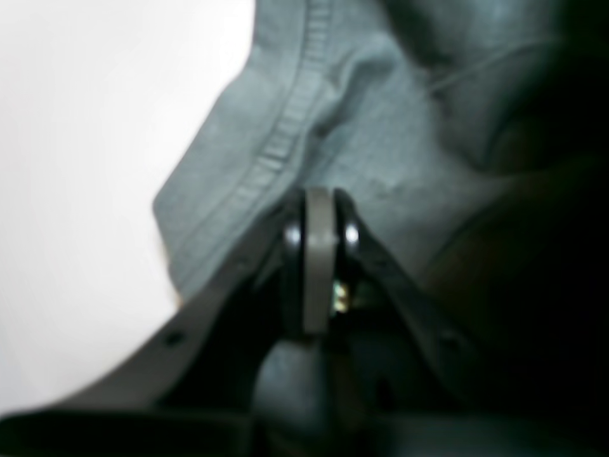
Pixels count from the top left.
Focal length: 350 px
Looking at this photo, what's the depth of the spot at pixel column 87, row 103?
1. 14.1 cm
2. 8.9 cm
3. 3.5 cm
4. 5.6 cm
1
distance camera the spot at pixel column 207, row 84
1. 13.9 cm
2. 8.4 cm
1
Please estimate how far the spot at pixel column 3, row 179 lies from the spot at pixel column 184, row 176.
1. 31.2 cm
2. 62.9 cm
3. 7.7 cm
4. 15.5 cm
3
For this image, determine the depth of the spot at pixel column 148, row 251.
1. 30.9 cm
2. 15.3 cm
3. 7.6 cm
2
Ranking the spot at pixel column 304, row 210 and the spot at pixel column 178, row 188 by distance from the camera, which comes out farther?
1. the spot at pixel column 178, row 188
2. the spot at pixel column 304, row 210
1
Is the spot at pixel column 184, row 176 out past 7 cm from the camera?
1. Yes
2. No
1
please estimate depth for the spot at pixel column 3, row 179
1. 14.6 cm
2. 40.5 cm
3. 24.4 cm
1
